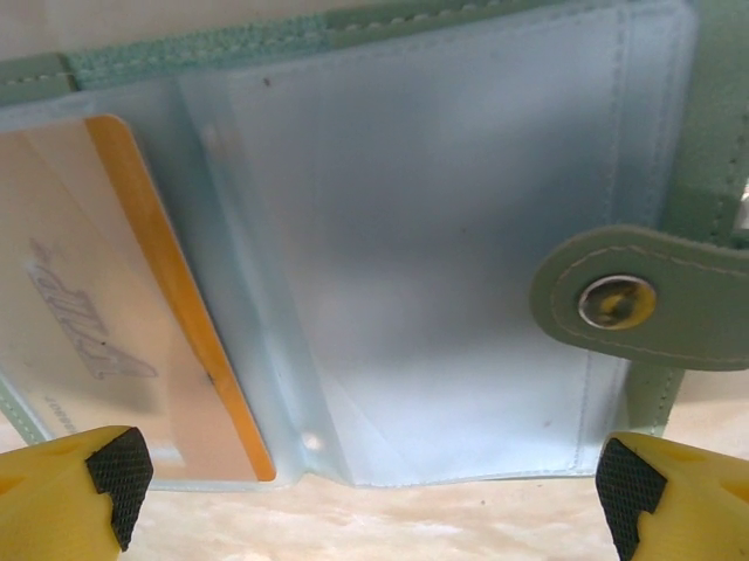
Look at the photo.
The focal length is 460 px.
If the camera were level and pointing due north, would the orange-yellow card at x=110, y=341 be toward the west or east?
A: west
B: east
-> A
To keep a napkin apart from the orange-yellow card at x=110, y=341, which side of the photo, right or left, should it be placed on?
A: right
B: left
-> A
